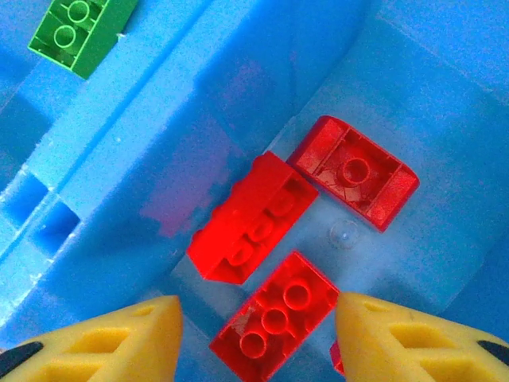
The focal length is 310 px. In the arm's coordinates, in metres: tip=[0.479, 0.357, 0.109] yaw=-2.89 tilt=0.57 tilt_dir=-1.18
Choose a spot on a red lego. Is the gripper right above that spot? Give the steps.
Red lego: at (297, 296)
Where the gripper would land: (269, 278)
Gap right in the picture ~ 0.014 m
Gap up in the picture ~ -0.010 m
Picture right, in the arm's axes = (cos(yaw), sin(yaw)) = (cos(-2.89), sin(-2.89)) = (-0.969, -0.249)
Picture up, in the arm's axes = (-sin(yaw), cos(yaw)) = (0.249, -0.969)
Move = gap right * picture right + gap up * picture up = 0.014 * (-0.969, -0.249) + (-0.010) * (0.249, -0.969) = (-0.016, 0.006) m
Goal = tip + move = (0.479, 0.357) + (-0.016, 0.006) = (0.463, 0.363) m
Distance to move = sqrt((-0.016)**2 + 0.006**2) = 0.017 m
Lined up (within 0.02 m)? 0.017 < 0.02, so yes
